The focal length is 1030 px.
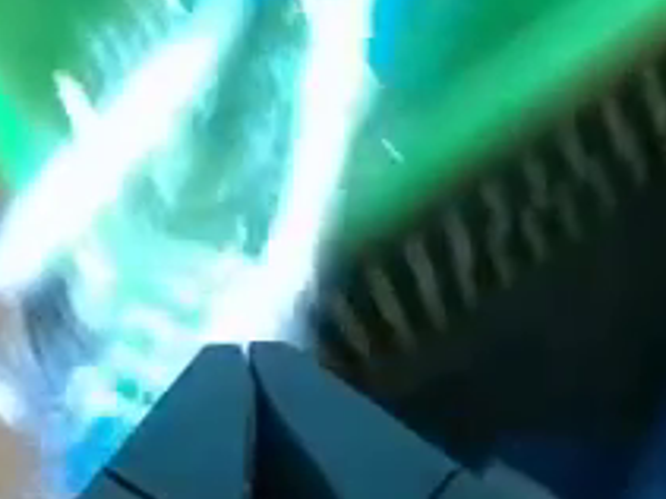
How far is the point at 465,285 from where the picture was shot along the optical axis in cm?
18.0

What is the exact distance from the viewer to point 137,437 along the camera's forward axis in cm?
7.9

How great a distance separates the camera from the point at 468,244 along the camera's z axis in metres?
0.165

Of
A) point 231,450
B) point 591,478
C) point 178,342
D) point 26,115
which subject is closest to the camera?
point 231,450

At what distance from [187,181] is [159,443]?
6.1 cm

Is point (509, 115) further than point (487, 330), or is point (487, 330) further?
point (487, 330)

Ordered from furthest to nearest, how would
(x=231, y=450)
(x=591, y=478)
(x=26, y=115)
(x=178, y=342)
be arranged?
(x=591, y=478), (x=26, y=115), (x=178, y=342), (x=231, y=450)

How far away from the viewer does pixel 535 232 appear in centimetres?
17.8

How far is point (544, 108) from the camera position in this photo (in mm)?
142

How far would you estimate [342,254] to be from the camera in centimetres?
14.0

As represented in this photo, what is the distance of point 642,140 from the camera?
6.81 inches

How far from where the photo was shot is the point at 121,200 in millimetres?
132

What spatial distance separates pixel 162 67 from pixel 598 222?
0.288 ft

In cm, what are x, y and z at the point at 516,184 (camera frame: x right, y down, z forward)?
(2.6, -1.0, 15.7)

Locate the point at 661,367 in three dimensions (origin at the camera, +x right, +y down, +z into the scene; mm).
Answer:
(55, 20, 186)

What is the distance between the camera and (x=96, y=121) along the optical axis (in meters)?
0.135

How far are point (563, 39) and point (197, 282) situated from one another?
0.059 metres

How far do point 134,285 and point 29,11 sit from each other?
9.0 centimetres

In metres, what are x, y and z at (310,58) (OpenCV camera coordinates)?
(-0.003, -0.026, 0.142)

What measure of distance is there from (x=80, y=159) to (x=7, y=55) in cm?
3.9

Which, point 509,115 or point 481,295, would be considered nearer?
point 509,115
